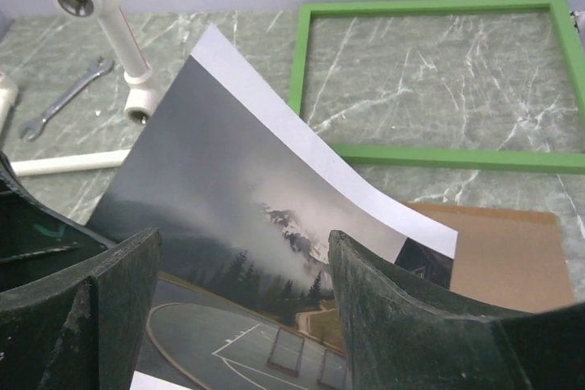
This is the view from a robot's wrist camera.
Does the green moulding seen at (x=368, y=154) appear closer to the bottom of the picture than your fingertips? no
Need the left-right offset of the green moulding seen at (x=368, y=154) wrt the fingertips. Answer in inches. right 6.4 in
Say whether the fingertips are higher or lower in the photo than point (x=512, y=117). lower
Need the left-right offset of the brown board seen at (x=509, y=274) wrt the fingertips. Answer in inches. right 12.2 in
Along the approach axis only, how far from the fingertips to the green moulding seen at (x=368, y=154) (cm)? 28.4 cm
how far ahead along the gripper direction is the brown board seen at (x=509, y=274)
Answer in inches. 4.6 in
